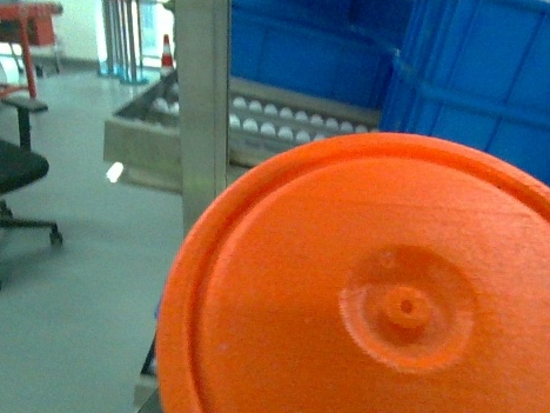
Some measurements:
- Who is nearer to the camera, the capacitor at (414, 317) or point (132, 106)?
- the capacitor at (414, 317)
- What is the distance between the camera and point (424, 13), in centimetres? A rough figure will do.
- approx. 82 centimeters
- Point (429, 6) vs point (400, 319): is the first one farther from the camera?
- yes
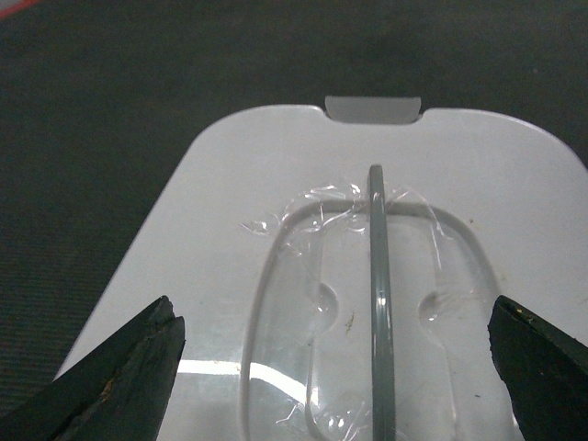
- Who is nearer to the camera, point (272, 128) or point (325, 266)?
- point (325, 266)
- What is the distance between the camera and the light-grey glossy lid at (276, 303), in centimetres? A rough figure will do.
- approx. 16 centimeters
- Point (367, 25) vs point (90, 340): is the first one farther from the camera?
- yes
